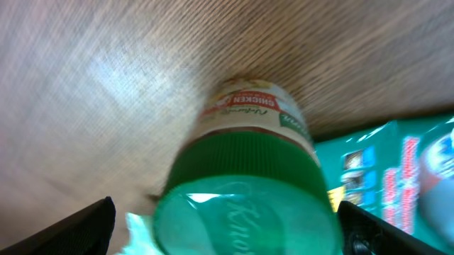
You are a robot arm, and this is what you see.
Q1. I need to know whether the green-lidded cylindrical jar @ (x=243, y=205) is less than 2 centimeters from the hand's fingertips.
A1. no

